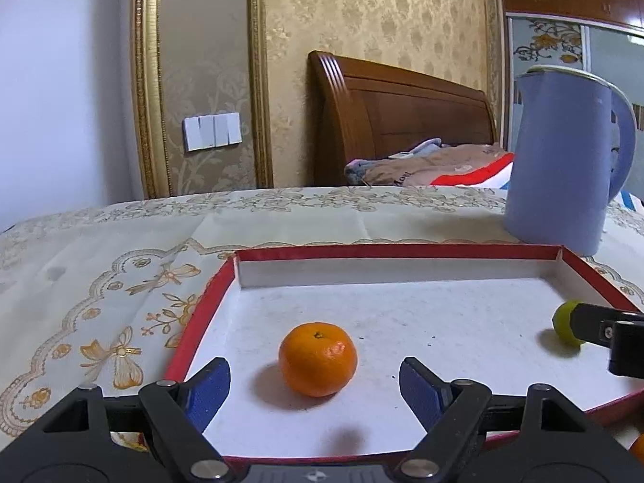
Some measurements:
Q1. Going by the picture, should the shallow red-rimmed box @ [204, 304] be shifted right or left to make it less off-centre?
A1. Right

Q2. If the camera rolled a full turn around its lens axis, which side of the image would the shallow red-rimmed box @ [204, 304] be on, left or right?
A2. Left

